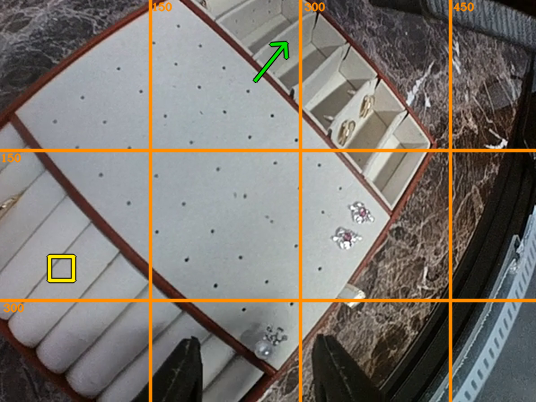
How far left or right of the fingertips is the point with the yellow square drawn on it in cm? left: 7.0cm
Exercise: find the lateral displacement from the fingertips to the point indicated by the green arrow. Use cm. right: 1.5cm
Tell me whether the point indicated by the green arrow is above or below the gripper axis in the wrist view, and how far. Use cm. up: 9.5cm
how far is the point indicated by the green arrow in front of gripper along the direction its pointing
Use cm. roughly 9.8cm
